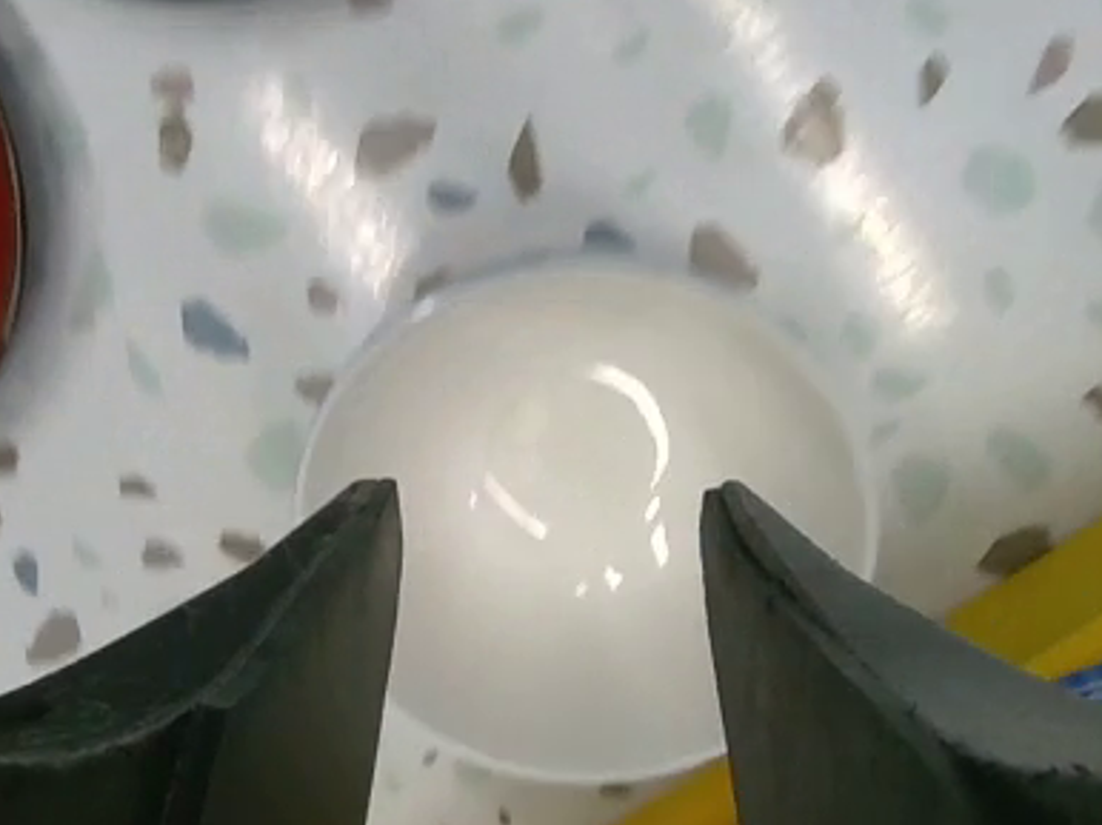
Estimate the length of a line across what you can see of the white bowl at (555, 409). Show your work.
Physical size ≈ 11.4 cm
Opposite edges: (408, 711), (747, 307)
Apparent size = sqrt((747 - 408)^2 + (711 - 307)^2) = 527 px
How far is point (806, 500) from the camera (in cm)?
24.5
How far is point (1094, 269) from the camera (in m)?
0.28
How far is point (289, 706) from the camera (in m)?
0.09
